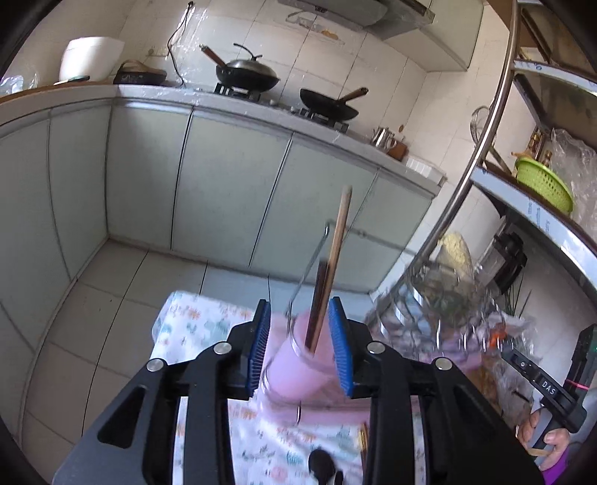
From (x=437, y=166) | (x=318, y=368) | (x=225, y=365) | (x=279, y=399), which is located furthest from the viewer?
(x=437, y=166)

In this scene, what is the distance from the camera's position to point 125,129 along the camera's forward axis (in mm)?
628

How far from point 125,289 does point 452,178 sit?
158.6 centimetres

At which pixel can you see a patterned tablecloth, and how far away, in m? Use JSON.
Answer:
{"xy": [194, 328], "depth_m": 0.294}

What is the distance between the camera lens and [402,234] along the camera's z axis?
1126 millimetres

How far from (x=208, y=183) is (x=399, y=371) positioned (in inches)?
36.06

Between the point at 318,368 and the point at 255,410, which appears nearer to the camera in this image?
the point at 318,368

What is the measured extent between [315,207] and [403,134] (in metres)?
0.802

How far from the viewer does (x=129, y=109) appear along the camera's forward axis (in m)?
0.588

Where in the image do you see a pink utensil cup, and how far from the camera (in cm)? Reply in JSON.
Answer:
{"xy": [299, 368], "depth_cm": 17.4}

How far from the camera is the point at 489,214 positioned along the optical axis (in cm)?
69.6

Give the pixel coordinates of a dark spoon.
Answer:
(323, 468)

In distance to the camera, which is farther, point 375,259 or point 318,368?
point 375,259

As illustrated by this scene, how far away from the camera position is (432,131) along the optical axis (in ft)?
3.462

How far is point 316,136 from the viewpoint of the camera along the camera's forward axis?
0.790 metres

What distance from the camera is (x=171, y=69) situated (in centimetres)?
89.1

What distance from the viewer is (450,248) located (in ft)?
1.657

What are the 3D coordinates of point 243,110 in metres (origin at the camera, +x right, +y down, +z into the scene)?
(-0.198, -0.482, 0.695)

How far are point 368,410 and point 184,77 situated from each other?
1.614 m

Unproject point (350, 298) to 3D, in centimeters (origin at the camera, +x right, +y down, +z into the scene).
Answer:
(30.4, 30.3, 130.5)
